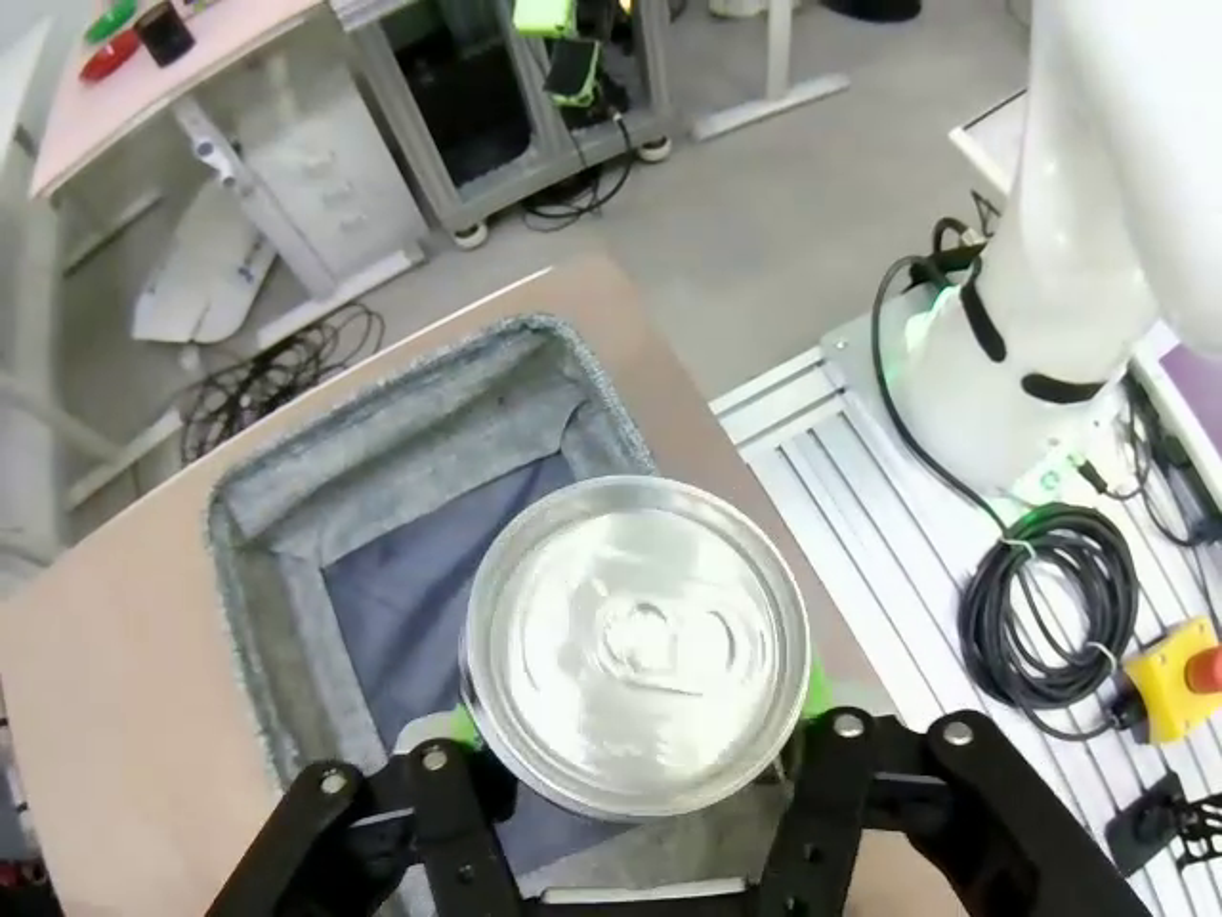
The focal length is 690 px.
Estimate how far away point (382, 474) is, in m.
0.373
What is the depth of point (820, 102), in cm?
162.8
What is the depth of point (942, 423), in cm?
45.4
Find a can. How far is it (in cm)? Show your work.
Location: (638, 635)
Edges: (463, 648), (810, 648)
Size in pixels = 810 - 463 = 347 px
True size ≈ 5.8 cm
Depth = focal length * true size / size in pixels = 690 * 5.8 / 347 = 11.5 cm
